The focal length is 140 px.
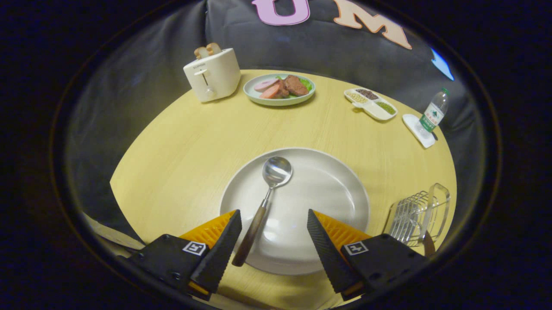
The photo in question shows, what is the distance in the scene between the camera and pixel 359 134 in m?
0.278

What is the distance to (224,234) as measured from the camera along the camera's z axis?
9.0cm

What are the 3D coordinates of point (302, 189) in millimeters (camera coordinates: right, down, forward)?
(37, 51, 214)

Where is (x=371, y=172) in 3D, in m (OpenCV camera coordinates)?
(0.177, 0.025, 0.229)

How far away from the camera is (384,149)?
0.824 feet

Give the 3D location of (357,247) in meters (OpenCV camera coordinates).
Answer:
(0.049, 0.062, 0.061)

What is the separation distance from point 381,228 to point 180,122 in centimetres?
60.0

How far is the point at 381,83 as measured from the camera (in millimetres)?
400

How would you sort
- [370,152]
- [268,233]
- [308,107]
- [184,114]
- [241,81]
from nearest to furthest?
[268,233] → [370,152] → [308,107] → [184,114] → [241,81]

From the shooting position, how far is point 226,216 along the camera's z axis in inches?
4.87

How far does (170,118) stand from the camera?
386 millimetres

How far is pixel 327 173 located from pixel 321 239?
0.473 feet

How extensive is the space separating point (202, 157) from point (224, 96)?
255 mm

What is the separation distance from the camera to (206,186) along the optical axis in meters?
0.237

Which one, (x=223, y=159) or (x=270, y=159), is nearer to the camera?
(x=270, y=159)

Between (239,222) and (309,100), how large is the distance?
0.372 m

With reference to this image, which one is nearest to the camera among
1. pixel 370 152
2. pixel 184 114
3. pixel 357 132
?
pixel 370 152

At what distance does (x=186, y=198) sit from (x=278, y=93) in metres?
0.365

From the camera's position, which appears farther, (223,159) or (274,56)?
(274,56)

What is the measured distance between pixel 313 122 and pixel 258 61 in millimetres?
597

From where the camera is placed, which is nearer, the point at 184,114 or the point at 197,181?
the point at 197,181

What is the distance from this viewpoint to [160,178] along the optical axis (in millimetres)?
252

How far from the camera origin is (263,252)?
0.158m
